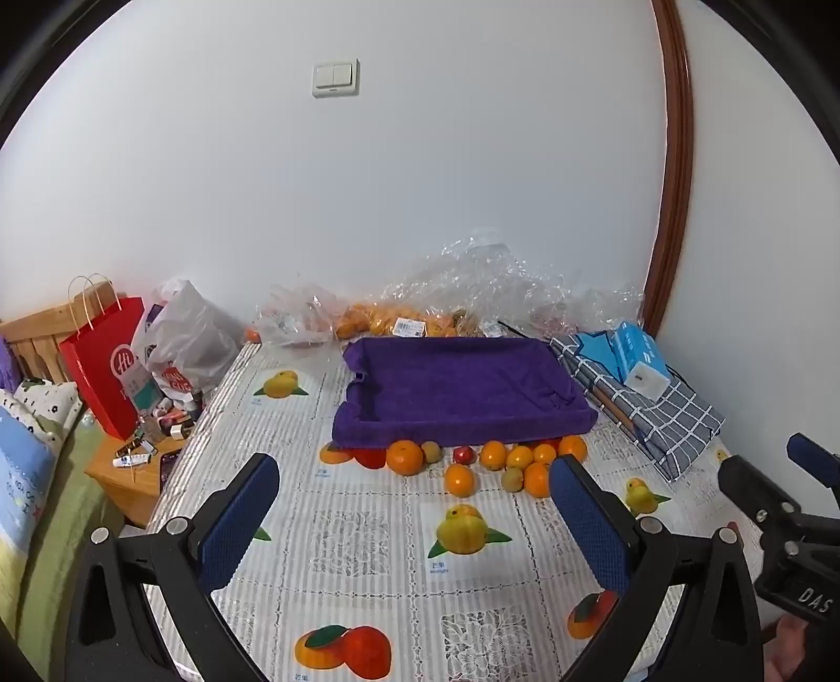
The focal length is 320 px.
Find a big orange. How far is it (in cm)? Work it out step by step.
Position in the image: (403, 458)
Endpoints: (386, 451), (423, 463)
Size in the image = √((423 − 386)² + (463 − 451)²) = 39 px
Real size ≈ 4.4 cm
Distance = focal length × real size / size in the image = 320 × 4.4 / 39 = 36.1 cm
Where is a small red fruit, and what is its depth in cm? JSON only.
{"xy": [465, 455], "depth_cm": 37.0}
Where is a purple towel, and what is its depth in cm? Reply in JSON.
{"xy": [447, 392], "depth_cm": 48.6}
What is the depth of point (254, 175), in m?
0.516
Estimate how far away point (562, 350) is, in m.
0.530
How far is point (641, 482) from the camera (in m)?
0.339
